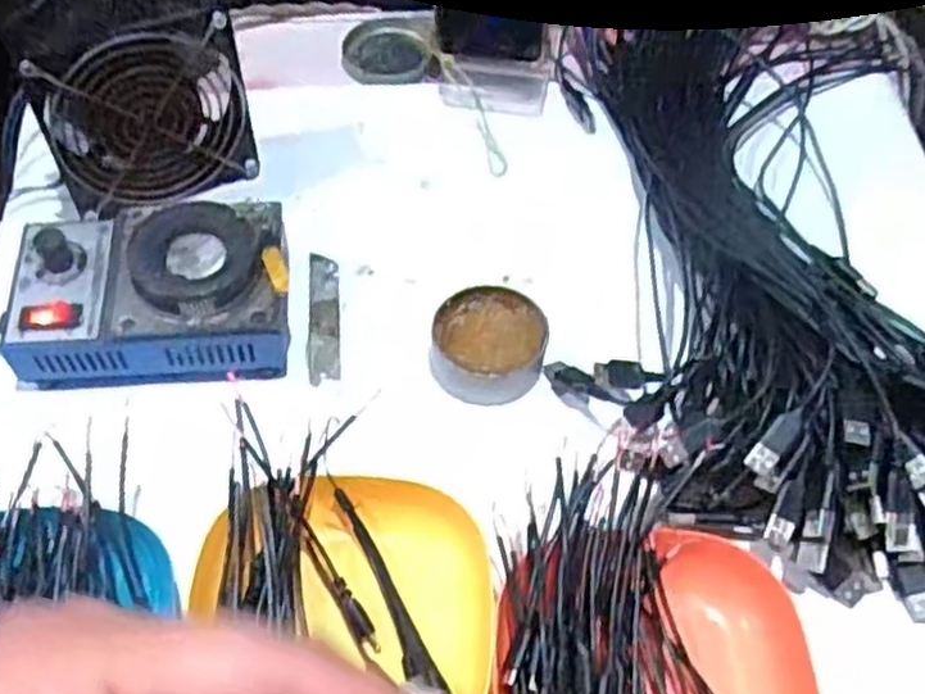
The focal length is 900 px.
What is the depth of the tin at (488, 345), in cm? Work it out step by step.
Endpoints: (430, 345), (547, 345)
Physical span: about 6.6 cm
Span in pixels = 547 - 430 = 117 px
Depth = focal length * physical span / span in pixels = 900 * 6.6 / 117 = 50.8 cm
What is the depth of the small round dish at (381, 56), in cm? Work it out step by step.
Endpoints: (341, 53), (433, 53)
Physical span: about 6.7 cm
Span in pixels = 433 - 341 = 92 px
Depth = focal length * physical span / span in pixels = 900 * 6.7 / 92 = 65.5 cm
